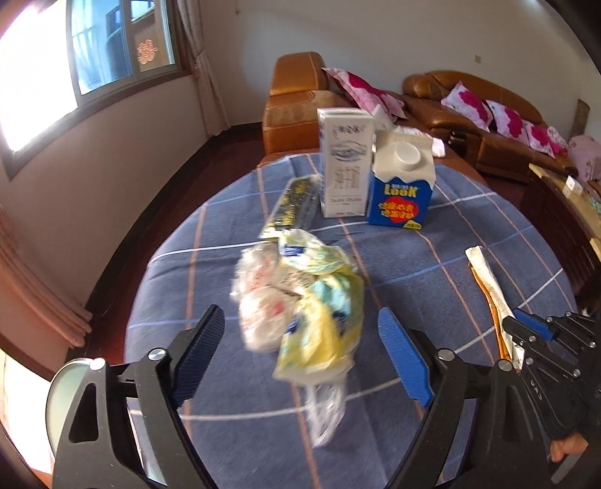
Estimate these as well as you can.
Query: Checking: how far is the white milk carton at (346,161) from the dark flat wrapper at (297,202), in inches? Round it. Answer in JSON.
Result: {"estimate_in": 3}
Query: Checking: how far is the spot at (367,135) from the spot at (257,271), in inches? Round it. Answer in JSON.
Result: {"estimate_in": 7}
Query: Checking: how far is the spot at (362,117) from the spot at (394,242), in inches? Round it. Answer in JSON.
Result: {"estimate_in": 6}
Query: Checking: how far is the spot at (225,191) from the spot at (221,118), in inches? Round it. Answer in JSON.
Result: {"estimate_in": 88}
